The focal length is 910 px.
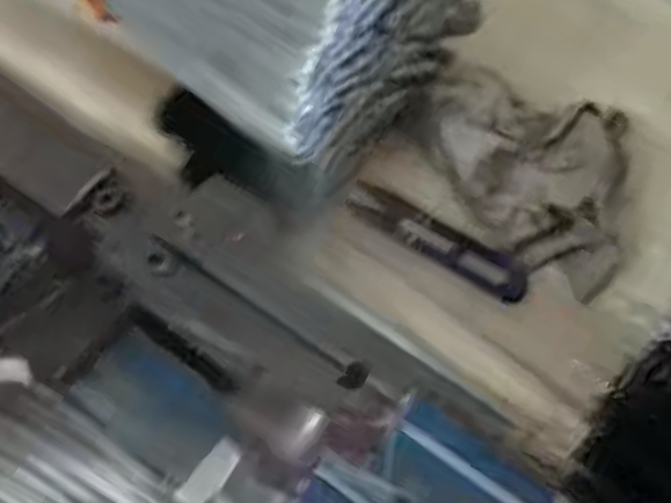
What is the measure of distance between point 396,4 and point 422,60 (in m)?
0.060

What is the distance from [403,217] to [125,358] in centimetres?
17.7

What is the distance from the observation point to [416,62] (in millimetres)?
524

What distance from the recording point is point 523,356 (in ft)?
1.586

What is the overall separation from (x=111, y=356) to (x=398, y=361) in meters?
0.144

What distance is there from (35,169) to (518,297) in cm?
26.3

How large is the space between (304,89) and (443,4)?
0.112m

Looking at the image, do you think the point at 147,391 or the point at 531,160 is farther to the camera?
the point at 531,160

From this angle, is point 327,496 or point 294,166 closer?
point 327,496

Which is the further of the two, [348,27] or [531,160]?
[531,160]

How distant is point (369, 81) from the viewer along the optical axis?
1.617 feet

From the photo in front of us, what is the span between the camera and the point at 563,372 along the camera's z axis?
47.5 cm

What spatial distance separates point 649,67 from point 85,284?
412 millimetres

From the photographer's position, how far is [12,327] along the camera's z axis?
17.48 inches

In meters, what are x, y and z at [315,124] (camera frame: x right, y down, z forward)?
(-0.010, -0.067, 0.478)

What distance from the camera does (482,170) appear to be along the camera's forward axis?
0.508 m

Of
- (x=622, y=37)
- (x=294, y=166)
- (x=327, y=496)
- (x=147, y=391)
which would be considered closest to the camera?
(x=327, y=496)

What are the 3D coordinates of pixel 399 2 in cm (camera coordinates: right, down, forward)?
(3.3, -13.1, 47.5)

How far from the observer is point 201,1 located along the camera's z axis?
20.21 inches

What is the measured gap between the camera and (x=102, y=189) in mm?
343

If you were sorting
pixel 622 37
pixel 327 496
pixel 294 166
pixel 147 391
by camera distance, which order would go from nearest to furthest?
pixel 327 496, pixel 147 391, pixel 294 166, pixel 622 37

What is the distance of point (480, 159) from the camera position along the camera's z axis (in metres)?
0.504

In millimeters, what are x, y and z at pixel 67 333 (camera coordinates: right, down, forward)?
(-130, 40, 440)
